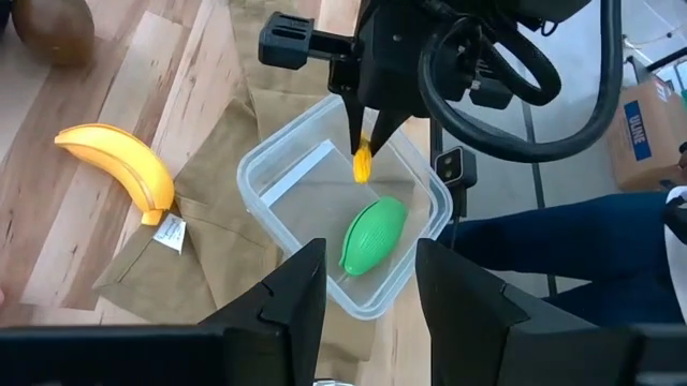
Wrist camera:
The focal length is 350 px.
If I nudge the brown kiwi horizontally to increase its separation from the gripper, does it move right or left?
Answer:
Left.
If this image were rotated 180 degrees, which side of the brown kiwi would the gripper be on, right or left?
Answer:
Left.
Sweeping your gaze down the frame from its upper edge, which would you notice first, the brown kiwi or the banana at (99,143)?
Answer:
The brown kiwi.
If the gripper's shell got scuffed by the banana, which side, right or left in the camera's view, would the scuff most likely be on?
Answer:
Left.
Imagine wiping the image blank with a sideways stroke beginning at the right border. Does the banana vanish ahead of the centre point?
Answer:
No.
